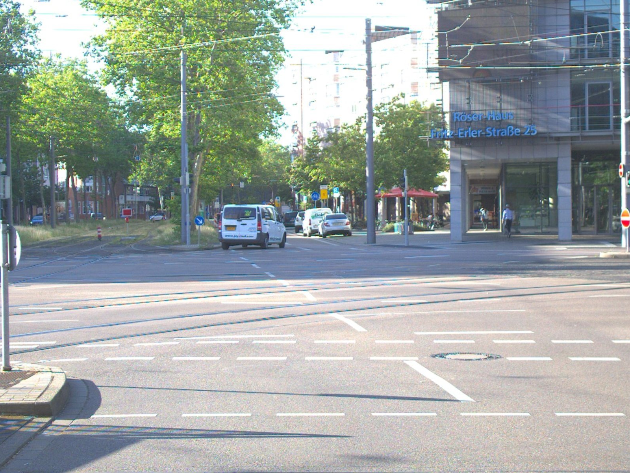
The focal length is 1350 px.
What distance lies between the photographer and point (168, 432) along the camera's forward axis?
9490 millimetres

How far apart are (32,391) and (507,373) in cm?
470

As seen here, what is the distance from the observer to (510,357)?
14.6 m

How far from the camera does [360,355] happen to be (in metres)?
14.7

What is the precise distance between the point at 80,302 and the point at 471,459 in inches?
634

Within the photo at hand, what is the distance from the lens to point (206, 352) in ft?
48.6

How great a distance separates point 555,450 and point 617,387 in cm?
348

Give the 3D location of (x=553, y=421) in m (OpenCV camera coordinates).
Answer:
(1.76, 1.36, 10.00)

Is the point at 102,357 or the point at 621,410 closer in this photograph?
the point at 621,410

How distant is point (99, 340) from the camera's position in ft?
55.9

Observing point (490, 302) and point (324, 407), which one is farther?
point (490, 302)

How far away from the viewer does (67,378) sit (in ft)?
38.7

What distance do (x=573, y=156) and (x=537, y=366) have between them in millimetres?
50361

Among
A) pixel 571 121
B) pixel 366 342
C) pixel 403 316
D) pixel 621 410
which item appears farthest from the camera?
pixel 571 121

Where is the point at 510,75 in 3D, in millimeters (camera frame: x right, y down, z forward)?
(9076, -7394, 62576)

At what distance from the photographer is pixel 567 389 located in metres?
11.9

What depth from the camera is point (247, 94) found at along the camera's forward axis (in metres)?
76.7

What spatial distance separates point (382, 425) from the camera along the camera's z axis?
9.79 meters

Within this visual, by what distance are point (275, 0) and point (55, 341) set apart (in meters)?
53.0

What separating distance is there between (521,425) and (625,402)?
5.63ft

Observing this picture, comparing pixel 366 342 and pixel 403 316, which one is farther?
pixel 403 316

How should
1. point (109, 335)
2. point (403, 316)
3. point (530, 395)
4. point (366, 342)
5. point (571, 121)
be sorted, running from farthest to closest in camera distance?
point (571, 121) > point (403, 316) > point (109, 335) > point (366, 342) > point (530, 395)

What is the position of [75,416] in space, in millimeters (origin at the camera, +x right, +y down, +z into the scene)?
(-1840, 1370, 10383)
